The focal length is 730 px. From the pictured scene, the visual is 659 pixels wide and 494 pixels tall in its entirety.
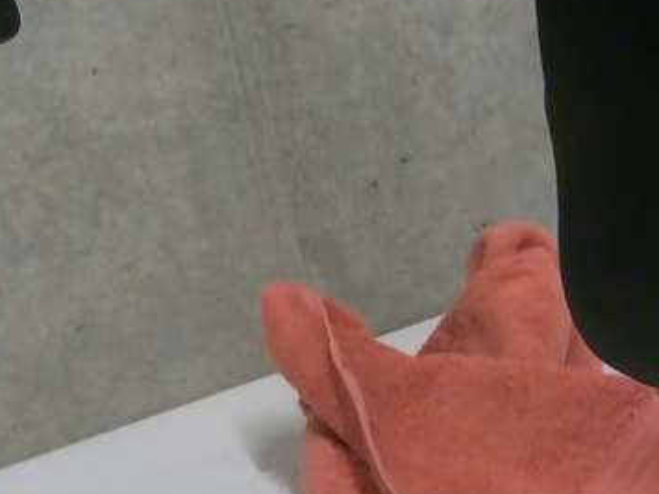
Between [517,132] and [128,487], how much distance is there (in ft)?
1.699

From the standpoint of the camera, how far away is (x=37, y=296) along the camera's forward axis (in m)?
0.622

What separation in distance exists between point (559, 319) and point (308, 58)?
33.5cm

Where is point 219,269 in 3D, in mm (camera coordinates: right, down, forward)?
(-104, 21, 680)

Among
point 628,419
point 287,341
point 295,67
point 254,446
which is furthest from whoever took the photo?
point 295,67

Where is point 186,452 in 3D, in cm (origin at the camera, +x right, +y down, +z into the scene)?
(-11.7, 16.7, 59.0)

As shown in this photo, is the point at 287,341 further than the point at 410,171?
No

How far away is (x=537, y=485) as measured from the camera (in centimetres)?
39.0

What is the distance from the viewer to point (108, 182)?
0.629 metres

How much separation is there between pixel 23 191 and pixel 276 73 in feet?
0.825

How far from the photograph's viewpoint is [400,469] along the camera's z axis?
0.416m

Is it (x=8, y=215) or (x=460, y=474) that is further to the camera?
(x=8, y=215)

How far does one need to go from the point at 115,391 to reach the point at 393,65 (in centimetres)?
40.9

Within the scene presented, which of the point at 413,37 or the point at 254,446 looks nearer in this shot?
the point at 254,446

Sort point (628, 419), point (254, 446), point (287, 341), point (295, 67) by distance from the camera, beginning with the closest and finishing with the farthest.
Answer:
point (628, 419) → point (287, 341) → point (254, 446) → point (295, 67)

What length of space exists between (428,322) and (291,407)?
194 mm

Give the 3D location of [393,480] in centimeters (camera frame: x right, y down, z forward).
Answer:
(3.4, 12.8, 40.8)

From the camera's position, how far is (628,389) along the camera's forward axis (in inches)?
15.79

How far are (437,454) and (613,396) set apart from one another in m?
0.099

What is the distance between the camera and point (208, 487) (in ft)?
1.746

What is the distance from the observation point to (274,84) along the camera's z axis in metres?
0.673

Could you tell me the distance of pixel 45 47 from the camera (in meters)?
0.592

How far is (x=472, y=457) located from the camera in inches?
16.11
